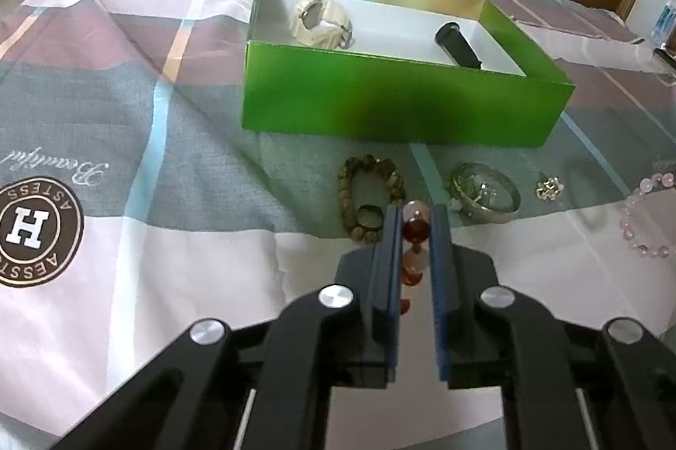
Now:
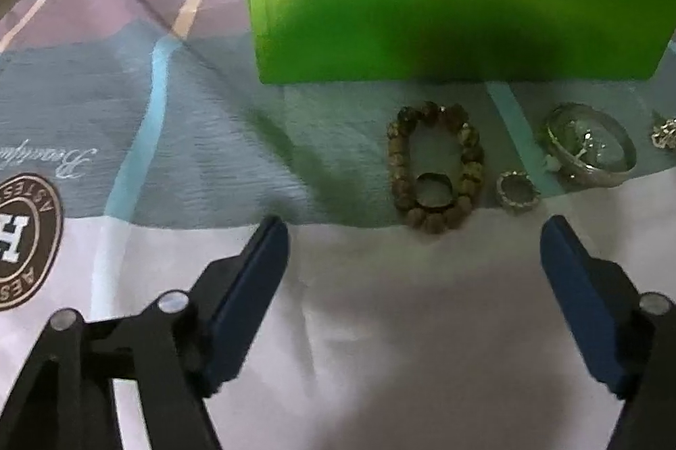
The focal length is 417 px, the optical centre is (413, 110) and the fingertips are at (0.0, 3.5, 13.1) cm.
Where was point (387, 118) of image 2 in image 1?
[336, 163]
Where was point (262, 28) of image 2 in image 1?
[250, 89]
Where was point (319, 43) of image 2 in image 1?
[289, 104]
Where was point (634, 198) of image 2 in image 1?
[518, 233]
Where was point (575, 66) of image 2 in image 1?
[480, 135]
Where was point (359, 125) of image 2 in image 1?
[315, 167]
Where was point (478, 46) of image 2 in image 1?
[406, 117]
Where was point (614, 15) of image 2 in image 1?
[514, 99]
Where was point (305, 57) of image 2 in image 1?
[278, 113]
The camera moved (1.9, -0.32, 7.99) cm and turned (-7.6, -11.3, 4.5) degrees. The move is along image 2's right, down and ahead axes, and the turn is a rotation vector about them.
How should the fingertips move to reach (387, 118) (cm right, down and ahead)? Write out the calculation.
Same point in image 1: (336, 163)
Lens distortion: too large to triangulate
Estimated depth ≈ 21.7 cm
Right of the camera = (x - centre x) · depth / focal length = (387 - 413) · 21.7 / 417 = -1.4 cm
Down from the camera = (y - centre y) · depth / focal length = (118 - 110) · 21.7 / 417 = 0.4 cm
From the fingertips = (right, down, depth) - fingertips = (-1.4, 0.4, 21.7) - (0.0, 3.5, 13.1) = (-1.4, -3.1, 8.6) cm
If I closed now, would that point be between the fingertips? no
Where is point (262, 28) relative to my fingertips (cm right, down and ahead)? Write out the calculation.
Same point in image 1: (250, 89)
Lens distortion: small
Without the rotation = (250, 89) rotated by (7.6, 11.3, -4.5) degrees = (334, 45)
Parallax in x = 334 - 262 = 72 px
Pixels from centre = 334 - 413 = -79 px
Depth = (focal length · move right - pixels from centre · move ahead) / parallax = (417 · 1.9 - (-79) · 7.99) / 72 = (792.3 - (-631.21)) / 72 = 1423.51 / 72 = 19.8 cm
Right of the camera ≈ -7.6 cm
Down from the camera ≈ -4.2 cm
From the fingertips = (right, down, depth) - fingertips = (-7.6, -4.2, 19.8) - (0.0, 3.5, 13.1) = (-7.6, -7.7, 6.7) cm
If I closed now, would that point be between the fingertips? no
